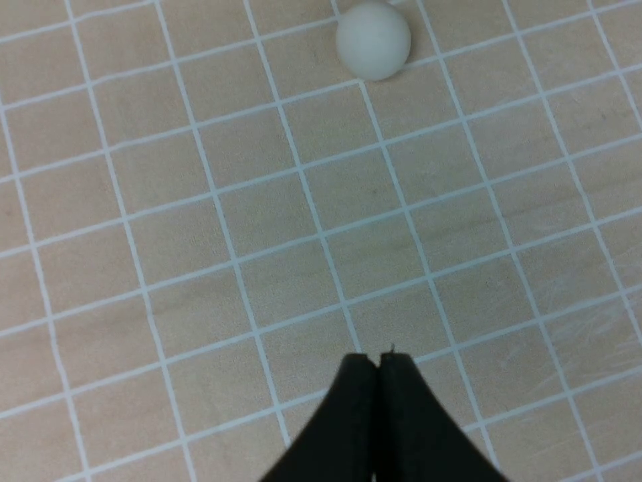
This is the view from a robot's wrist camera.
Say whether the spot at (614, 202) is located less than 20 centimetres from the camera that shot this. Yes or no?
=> no
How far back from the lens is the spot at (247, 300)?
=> 31.5 centimetres
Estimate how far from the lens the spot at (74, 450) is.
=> 30.1 centimetres
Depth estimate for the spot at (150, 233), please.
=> 32.3 centimetres
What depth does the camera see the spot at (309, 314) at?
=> 31.3 centimetres
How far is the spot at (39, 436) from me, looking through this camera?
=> 30.3 centimetres
